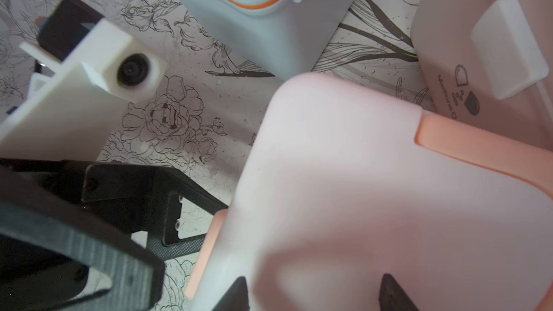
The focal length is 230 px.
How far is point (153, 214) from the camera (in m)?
0.171
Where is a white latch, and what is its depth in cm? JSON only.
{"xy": [512, 58], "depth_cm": 12.4}
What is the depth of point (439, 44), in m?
0.206
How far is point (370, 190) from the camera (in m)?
0.104
